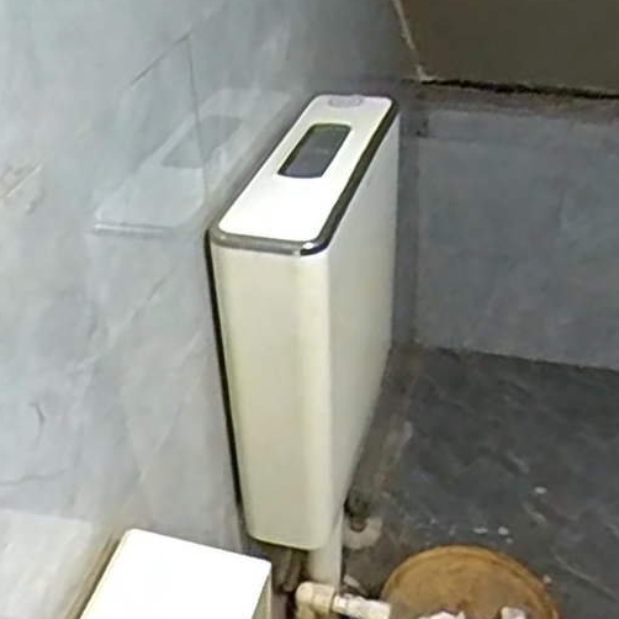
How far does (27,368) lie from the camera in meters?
0.544

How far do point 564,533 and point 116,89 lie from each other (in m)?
1.459

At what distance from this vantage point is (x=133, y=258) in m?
0.672

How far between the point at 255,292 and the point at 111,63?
26.6 centimetres

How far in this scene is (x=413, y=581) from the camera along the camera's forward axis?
4.708 ft

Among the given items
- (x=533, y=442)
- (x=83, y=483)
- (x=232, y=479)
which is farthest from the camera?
(x=533, y=442)

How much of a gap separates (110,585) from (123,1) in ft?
1.360

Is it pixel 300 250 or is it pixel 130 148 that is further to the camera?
pixel 300 250

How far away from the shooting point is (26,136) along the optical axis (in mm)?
522

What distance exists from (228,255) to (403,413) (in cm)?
129.4

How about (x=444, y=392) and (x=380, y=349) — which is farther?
(x=444, y=392)

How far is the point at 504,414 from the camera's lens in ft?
6.912

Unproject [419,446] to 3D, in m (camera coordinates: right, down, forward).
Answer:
(0.238, 0.297, 1.959)

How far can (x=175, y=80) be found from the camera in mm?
727

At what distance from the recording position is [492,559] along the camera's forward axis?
1404 millimetres

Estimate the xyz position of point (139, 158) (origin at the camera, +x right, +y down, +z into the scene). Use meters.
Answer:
(-0.126, -0.113, 0.678)

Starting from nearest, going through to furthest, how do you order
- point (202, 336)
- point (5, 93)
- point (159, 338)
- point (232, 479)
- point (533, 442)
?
point (5, 93) → point (159, 338) → point (202, 336) → point (232, 479) → point (533, 442)

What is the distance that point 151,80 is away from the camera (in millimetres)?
681

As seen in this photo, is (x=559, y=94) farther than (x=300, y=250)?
Yes

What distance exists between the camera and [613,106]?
1881mm

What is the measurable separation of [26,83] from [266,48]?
0.468 metres

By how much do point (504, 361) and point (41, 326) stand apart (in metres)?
1.783

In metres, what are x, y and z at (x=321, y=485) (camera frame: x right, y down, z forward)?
(0.012, 0.180, 0.933)
